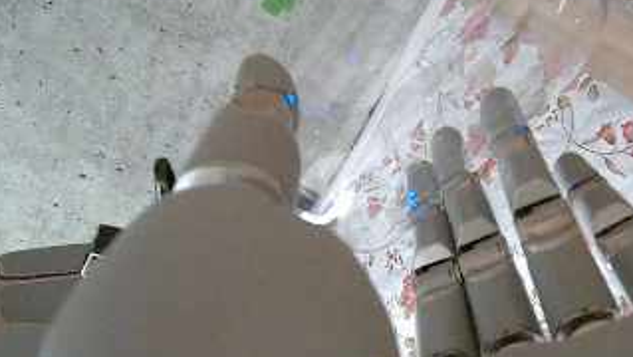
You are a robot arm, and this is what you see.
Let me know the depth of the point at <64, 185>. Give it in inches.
35.4

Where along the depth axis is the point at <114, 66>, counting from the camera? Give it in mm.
830

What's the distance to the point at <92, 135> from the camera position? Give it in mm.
873

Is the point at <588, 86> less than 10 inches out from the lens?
no

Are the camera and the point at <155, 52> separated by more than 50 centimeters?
yes

